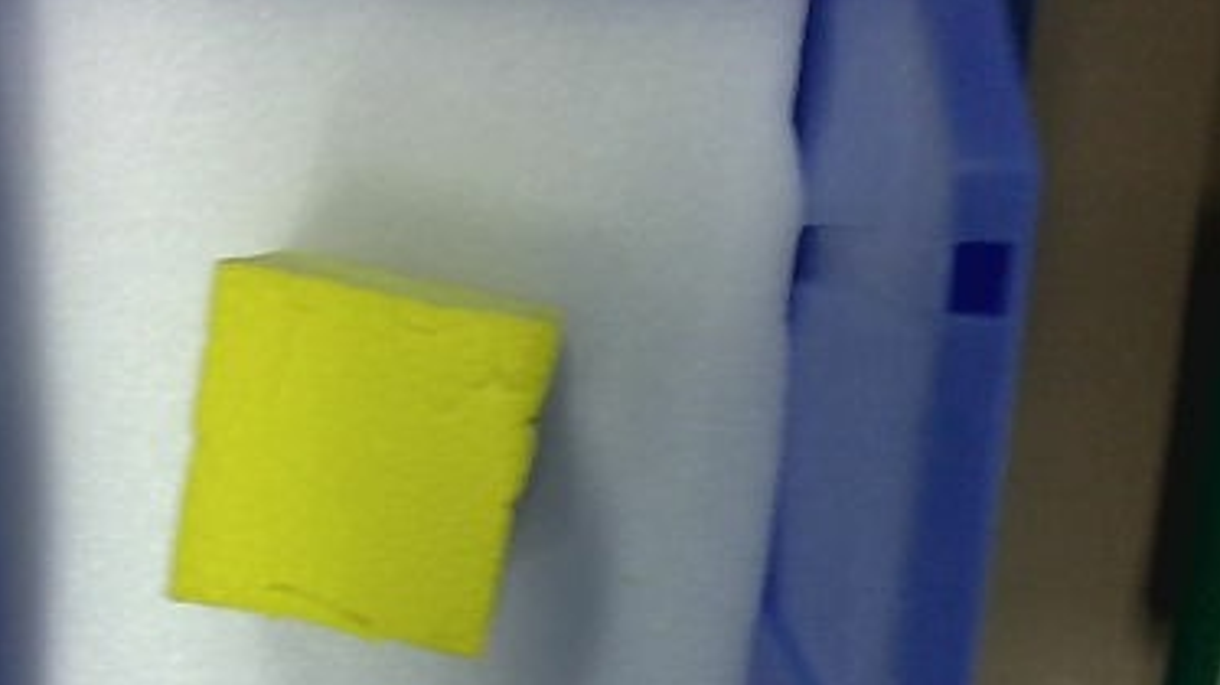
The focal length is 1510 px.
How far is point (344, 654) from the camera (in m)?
0.328
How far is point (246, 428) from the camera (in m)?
0.258
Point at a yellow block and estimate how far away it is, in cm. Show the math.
Pixel: (366, 399)
Opposite edges: (196, 416), (522, 483)
Size in pixels = √((522 − 196)² + (483 − 416)²) = 333 px
Real size ≈ 5.7 cm
Distance = focal length × real size ÷ size in pixels = 1510 × 5.7 ÷ 333 = 25.8 cm
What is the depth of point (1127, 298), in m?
0.347
